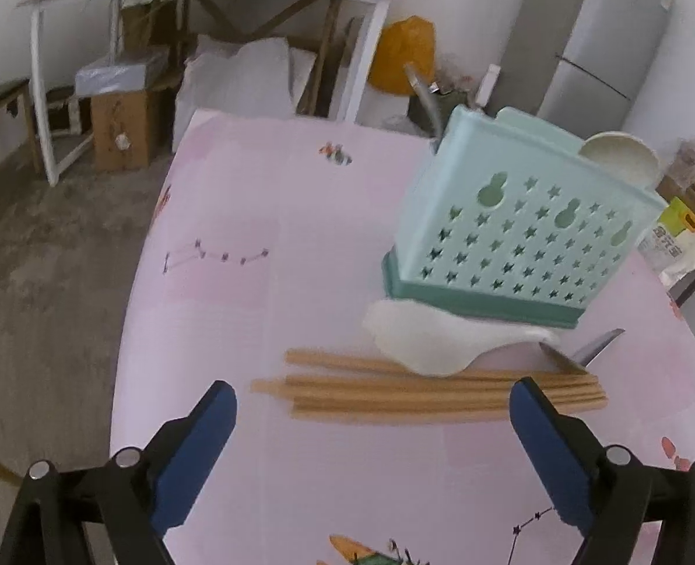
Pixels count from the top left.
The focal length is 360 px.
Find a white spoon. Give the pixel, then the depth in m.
[425, 336], 0.230 m
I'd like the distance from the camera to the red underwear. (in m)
I can't find the red underwear in this picture.
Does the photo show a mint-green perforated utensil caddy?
Yep
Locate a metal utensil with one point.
[588, 351]
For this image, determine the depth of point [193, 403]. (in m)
Its depth is about 0.169 m.
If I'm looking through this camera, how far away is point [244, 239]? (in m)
It's 0.267 m away.
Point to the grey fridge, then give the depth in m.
[594, 27], 1.076 m
